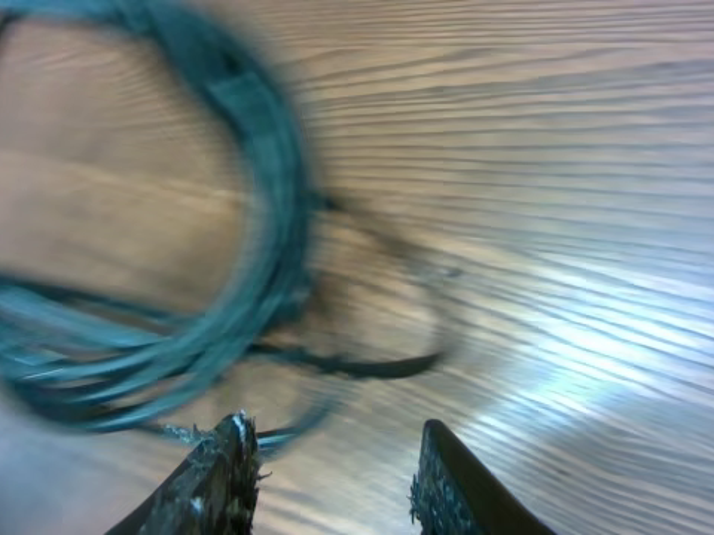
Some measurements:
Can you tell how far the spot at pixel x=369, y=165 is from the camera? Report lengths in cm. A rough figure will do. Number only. 31
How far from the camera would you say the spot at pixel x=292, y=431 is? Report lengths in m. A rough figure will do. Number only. 0.29
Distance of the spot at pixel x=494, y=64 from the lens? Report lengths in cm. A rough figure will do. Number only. 29
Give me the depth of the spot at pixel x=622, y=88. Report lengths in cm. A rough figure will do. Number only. 25
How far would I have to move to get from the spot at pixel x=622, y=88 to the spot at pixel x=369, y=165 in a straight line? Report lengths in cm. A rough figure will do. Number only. 15
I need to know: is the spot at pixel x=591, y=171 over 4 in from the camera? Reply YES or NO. YES
